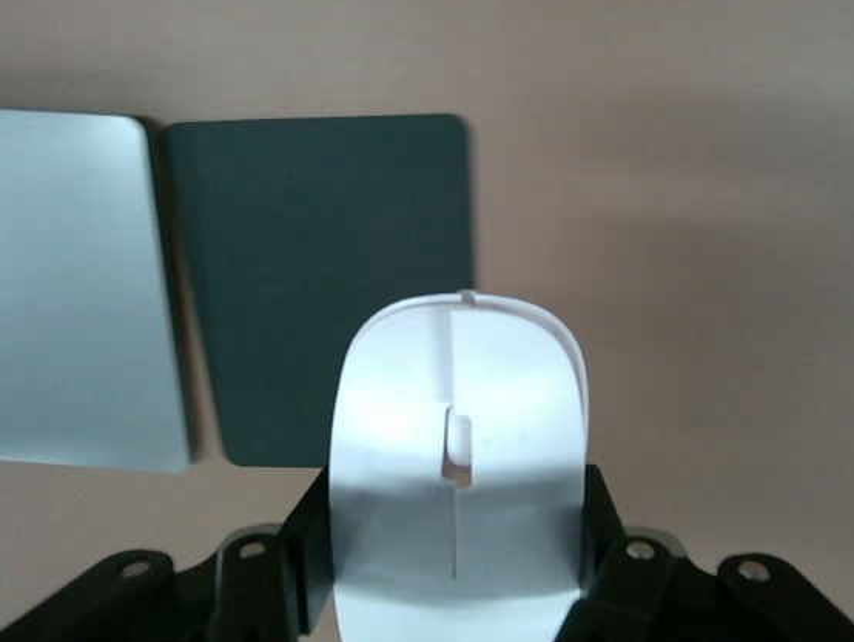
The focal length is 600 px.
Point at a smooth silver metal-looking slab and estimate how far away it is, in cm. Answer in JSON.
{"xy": [90, 383], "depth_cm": 34.7}
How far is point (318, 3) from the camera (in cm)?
28.6
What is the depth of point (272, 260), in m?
0.325
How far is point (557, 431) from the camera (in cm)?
13.5
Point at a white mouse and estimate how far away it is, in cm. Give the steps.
Location: (457, 448)
Edge pixels: (330, 470), (583, 470)
Apparent span = 583 - 330 = 253 px
Actual span ~ 5.8 cm
Depth = focal length * actual span / apparent span = 600 * 5.8 / 253 = 13.8 cm
